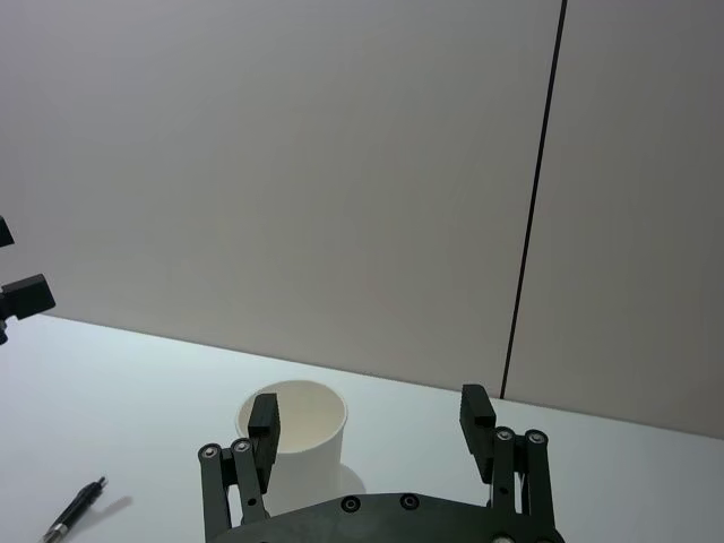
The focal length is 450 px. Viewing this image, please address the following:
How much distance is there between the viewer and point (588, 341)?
18.86 inches

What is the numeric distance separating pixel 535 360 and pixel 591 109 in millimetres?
271

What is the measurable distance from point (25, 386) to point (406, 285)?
1.609 ft

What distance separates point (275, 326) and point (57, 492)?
287 mm

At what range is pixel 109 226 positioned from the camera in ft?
2.023

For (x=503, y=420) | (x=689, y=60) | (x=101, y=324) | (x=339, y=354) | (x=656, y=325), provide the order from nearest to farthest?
(x=689, y=60) → (x=656, y=325) → (x=503, y=420) → (x=339, y=354) → (x=101, y=324)

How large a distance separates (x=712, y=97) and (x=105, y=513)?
642 mm

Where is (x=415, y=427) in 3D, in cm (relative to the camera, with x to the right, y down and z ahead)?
(6.3, 17.2, 49.3)

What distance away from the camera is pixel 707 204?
15.55 inches

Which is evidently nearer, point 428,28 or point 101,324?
point 428,28

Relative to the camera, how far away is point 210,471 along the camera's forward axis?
0.132 meters

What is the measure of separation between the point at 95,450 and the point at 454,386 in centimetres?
41.0

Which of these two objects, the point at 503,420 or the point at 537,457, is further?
the point at 503,420

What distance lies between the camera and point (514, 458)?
13.7cm

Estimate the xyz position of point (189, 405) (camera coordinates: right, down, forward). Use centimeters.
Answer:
(-20.3, 16.0, 53.2)

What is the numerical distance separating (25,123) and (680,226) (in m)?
0.779

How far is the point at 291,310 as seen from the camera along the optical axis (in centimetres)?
58.3

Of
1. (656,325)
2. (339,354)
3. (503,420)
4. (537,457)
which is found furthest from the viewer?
(339,354)

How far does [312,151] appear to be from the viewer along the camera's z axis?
49.0 cm

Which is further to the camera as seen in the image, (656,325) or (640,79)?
(656,325)

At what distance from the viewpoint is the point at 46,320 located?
0.682 metres

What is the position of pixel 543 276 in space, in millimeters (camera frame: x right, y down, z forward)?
(194, 5, 467)

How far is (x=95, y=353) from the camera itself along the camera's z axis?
2.009 ft
